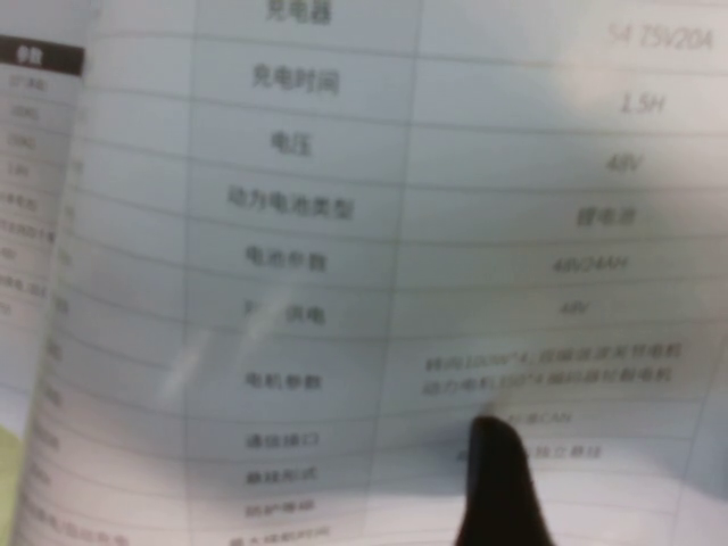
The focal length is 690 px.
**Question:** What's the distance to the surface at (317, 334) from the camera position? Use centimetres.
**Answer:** The depth of the surface at (317, 334) is 12.1 cm.

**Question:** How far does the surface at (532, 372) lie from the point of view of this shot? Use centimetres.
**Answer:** The distance from the camera to the surface at (532, 372) is 12.7 cm.

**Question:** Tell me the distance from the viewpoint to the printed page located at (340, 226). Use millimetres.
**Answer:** The estimated depth of the printed page located at (340, 226) from the camera is 115 mm.

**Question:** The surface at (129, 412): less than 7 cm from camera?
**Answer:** No

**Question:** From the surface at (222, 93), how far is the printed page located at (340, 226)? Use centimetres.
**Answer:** The straight-line distance between the surface at (222, 93) and the printed page located at (340, 226) is 2.9 cm.

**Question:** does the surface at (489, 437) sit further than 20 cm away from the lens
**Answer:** No

